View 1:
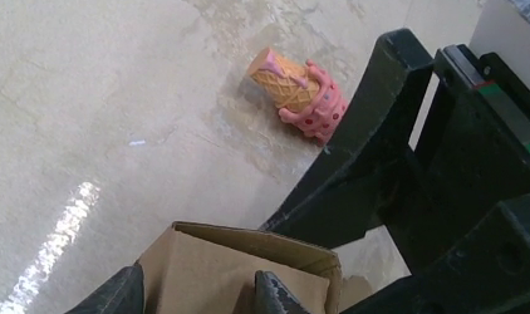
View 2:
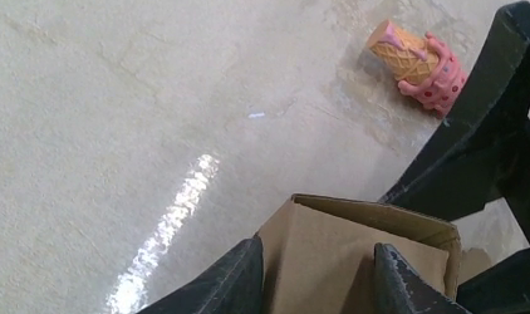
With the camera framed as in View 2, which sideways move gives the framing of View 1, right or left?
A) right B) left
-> A
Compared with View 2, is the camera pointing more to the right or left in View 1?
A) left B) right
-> B
